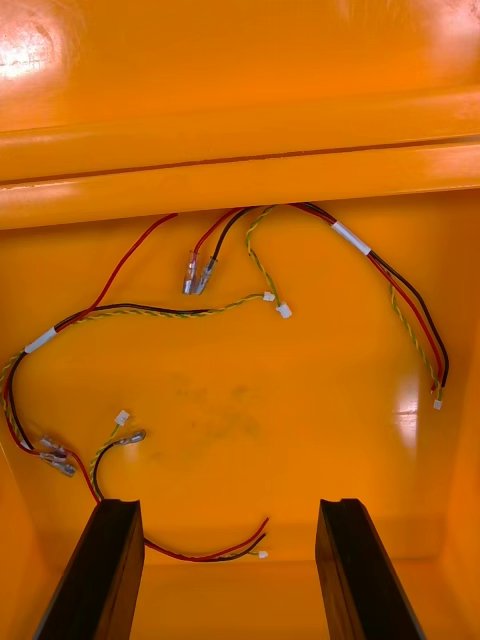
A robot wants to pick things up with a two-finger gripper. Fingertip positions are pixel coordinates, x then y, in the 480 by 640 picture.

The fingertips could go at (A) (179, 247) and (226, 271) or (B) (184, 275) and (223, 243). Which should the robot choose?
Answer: A

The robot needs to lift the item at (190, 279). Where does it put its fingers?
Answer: [[169, 261], [234, 271]]

